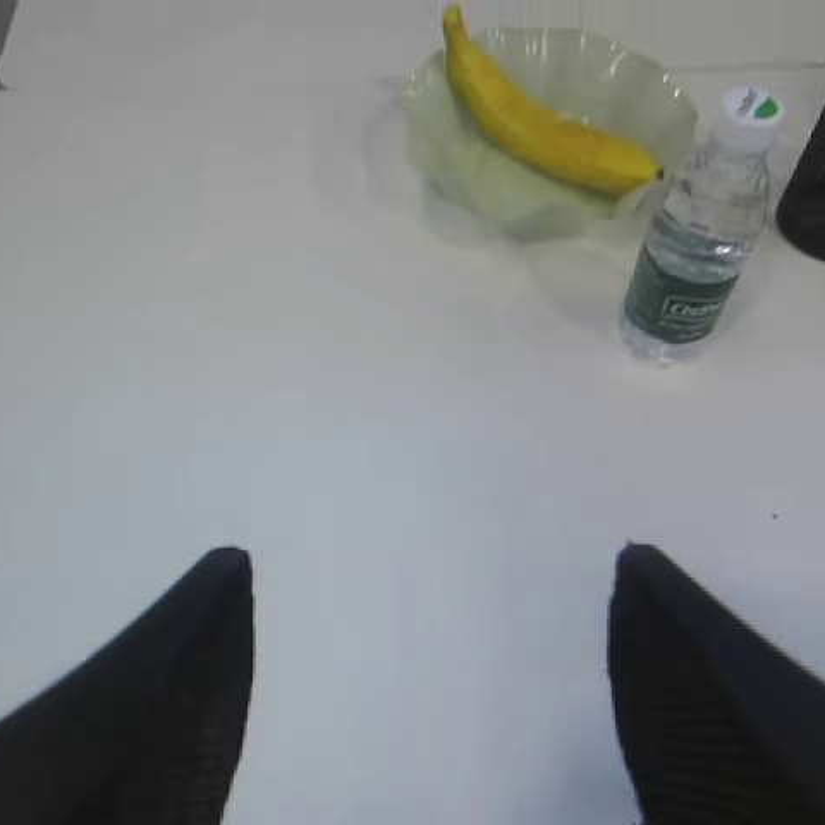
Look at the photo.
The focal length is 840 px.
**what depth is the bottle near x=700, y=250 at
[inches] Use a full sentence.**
Looking through the camera, the bottle near x=700, y=250 is about 18.5 inches away.

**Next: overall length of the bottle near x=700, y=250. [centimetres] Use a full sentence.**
End to end, the bottle near x=700, y=250 spans about 15.5 centimetres.

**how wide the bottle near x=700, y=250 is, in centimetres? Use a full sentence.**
Side to side, the width of the bottle near x=700, y=250 is about 5.7 centimetres.

